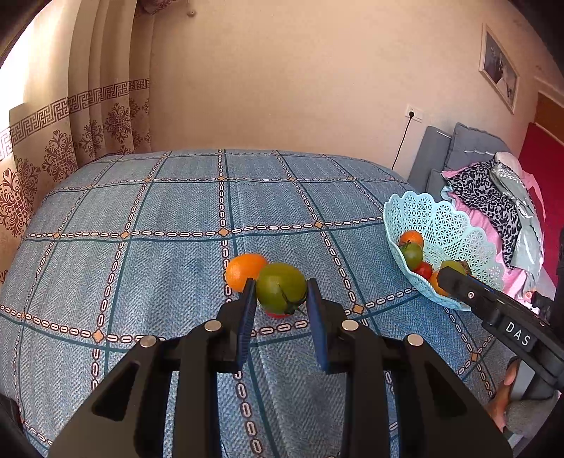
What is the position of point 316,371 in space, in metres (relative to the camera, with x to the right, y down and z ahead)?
(0.031, 0.117, 0.152)

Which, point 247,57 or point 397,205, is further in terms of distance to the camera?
point 247,57

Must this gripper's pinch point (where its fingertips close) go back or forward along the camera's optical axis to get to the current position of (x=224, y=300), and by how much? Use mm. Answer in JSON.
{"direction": "forward", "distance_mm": 63}

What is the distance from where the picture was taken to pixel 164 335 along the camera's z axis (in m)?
0.153

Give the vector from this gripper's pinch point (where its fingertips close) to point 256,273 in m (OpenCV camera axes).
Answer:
(-0.020, 0.003, 0.061)

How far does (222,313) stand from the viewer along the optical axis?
0.087 meters

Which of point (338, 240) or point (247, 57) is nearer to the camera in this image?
point (338, 240)

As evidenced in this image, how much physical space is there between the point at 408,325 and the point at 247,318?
0.637ft

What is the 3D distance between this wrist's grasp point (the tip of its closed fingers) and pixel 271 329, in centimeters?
7.3

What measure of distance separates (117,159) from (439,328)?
0.664 meters

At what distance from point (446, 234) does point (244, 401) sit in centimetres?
37.7

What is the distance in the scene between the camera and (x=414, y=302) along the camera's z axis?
0.708ft

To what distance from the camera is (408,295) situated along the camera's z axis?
22.5 cm

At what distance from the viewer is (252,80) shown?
0.868m

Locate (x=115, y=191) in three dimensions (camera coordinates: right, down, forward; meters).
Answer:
(-0.269, -0.066, 0.278)

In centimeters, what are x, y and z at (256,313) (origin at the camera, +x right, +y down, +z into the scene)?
(-2.1, 7.6, 19.0)

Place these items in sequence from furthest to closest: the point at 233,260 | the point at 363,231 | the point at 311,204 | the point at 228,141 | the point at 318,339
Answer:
the point at 228,141, the point at 311,204, the point at 363,231, the point at 233,260, the point at 318,339

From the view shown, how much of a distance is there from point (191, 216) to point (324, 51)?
1.102 meters

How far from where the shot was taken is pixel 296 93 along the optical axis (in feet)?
3.119

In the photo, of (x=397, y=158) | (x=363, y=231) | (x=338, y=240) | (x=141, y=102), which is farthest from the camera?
(x=397, y=158)

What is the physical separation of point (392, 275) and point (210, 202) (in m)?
0.266

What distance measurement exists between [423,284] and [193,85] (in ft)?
3.729

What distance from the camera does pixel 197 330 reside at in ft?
0.241

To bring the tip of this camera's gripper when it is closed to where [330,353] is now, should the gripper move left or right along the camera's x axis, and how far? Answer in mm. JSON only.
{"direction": "right", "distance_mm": 19}

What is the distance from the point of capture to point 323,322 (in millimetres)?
83

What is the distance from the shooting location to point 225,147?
1.071 meters

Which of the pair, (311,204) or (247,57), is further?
(247,57)
